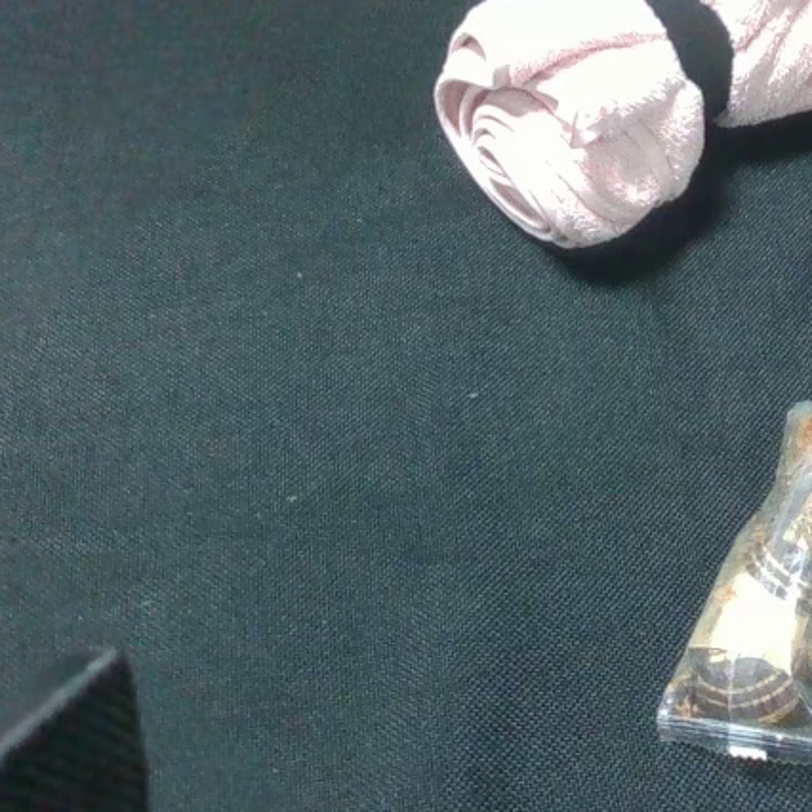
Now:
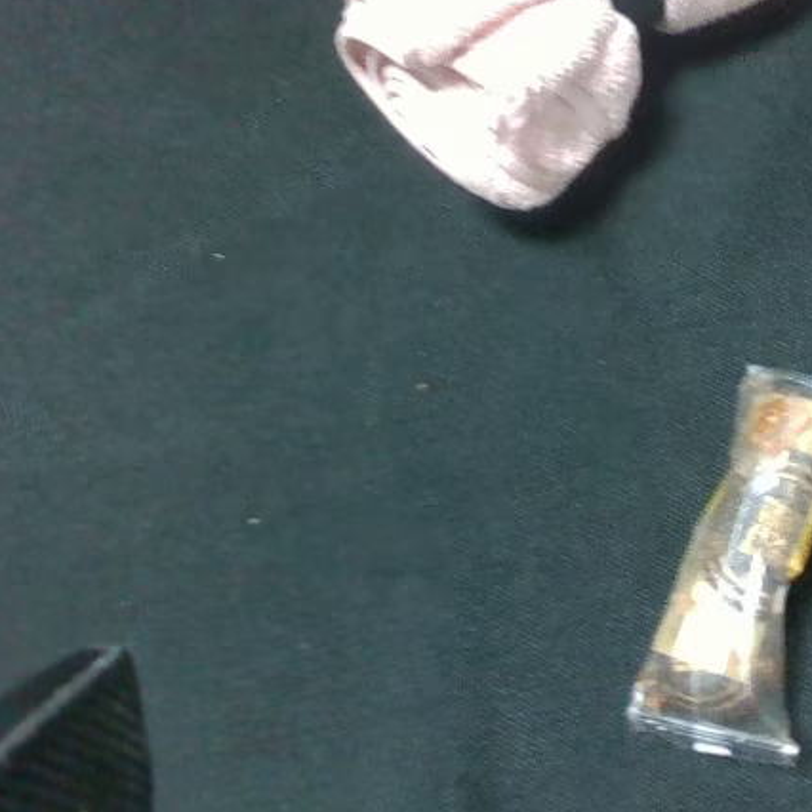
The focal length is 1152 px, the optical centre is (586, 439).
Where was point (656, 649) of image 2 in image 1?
[692, 645]
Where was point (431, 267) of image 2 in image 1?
[494, 300]
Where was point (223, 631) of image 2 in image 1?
[242, 601]
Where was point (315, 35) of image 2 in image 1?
[410, 120]
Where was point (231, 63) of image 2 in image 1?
[335, 132]
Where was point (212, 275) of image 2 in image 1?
[288, 290]
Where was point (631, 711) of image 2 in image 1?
[661, 715]
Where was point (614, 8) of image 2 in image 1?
[683, 73]
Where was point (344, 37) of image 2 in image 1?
[442, 84]
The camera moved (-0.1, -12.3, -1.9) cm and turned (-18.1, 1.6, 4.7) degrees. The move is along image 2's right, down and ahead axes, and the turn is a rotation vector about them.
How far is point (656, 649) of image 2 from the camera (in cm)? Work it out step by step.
Match in image 1: (692, 645)
Lens distortion: small
Corrected for the turn = (692, 645) rotated by (18.1, -1.6, -4.7) degrees = (660, 270)
Shift in y = 270 − 649 = -379 px
Pixels from centre = 270 − 439 = -169 px
Depth = (focal length × move down − pixels from centre × move ahead) / shift = (1152 × (-12.3) − (-169) × (-1.9)) / (-379) = (-14169.6 − 321.1) / (-379) = -14490.7 / (-379) = 38.2 cm
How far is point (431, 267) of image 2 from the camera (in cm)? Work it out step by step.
Match in image 1: (494, 300)
Lens distortion: small
Corrected for the turn = (494, 300) rotated by (18.1, -1.6, -4.7) degrees = (423, -88)
Shift in y = -88 − 267 = -355 px
Pixels from centre = -88 − 439 = -527 px
Depth = (focal length × move down − pixels from centre × move ahead) / shift = (1152 × (-12.3) − (-527) × (-1.9)) / (-355) = (-14169.6 − 1001.3) / (-355) = -15170.9 / (-355) = 42.7 cm
